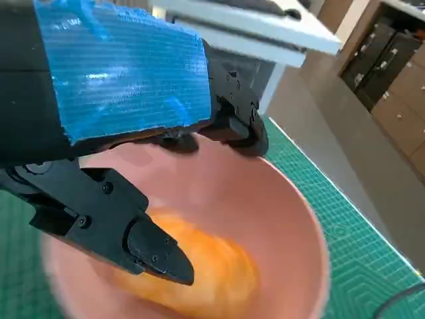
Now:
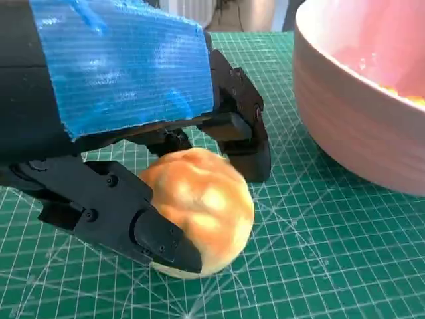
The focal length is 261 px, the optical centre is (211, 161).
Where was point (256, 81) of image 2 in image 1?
hidden
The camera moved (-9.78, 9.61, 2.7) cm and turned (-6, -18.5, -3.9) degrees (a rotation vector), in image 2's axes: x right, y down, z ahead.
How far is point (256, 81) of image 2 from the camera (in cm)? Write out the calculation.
Same point in image 1: hidden, so can't triangulate
Estimated depth ≈ 30.6 cm
